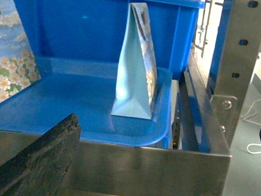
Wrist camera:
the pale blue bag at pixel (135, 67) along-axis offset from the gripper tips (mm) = 183
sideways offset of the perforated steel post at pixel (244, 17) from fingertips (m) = 0.10 to the right
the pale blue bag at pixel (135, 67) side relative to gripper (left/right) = left
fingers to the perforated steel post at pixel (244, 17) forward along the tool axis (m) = 0.19
